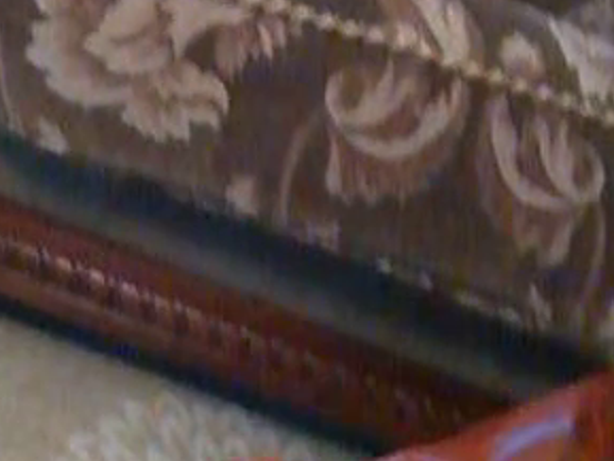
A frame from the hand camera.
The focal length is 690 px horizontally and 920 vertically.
**How far does the spot at (177, 279) lie from the point of view of this shot in cm? Digits only.**
79.4

**Could you work out the distance between the spot at (372, 226) and the spot at (41, 289) in cm? Digits only.**
37.5

**What's the front-to-back distance from the spot at (372, 226) to the spot at (453, 391), relative to the camera in cm? Digits only.**
18.7

**How long would a straight line from the spot at (300, 196) to the spot at (177, 279) be in cm? Digits only.**
19.1

